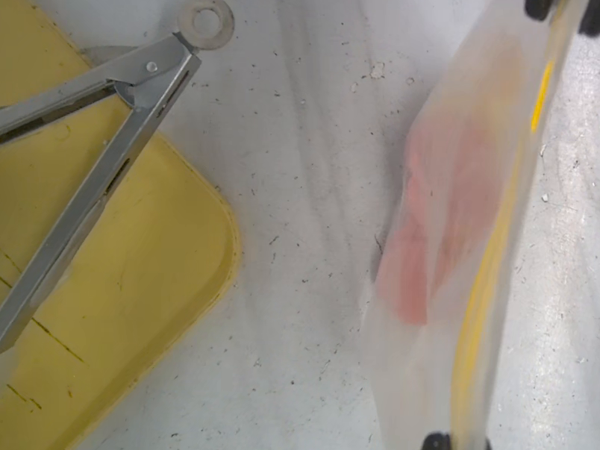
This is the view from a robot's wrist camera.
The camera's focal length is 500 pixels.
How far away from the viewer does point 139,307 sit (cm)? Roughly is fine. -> 28 cm
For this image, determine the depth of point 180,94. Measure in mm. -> 249 mm
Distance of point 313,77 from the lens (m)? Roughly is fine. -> 0.27 m
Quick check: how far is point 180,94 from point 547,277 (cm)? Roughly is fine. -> 21 cm
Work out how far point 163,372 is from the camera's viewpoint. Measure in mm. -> 284 mm
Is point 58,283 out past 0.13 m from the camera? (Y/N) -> Y
